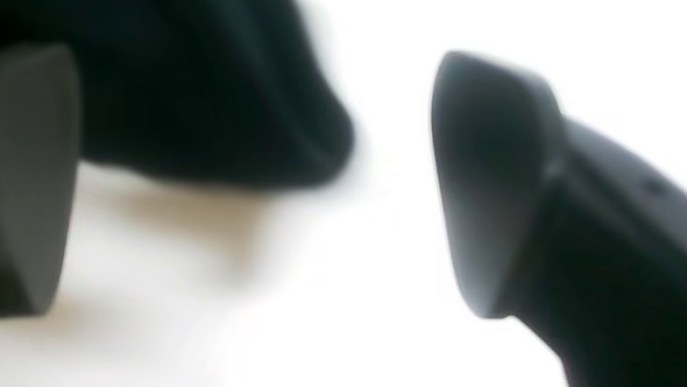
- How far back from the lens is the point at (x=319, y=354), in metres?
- 0.173 m
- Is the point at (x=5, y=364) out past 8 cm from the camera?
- Yep
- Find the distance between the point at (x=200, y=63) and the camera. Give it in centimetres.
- 13.2 cm
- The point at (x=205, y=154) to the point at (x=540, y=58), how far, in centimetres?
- 7.8 cm
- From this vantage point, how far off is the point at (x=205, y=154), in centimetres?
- 14.3 cm
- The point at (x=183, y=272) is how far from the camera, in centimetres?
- 15.9 cm
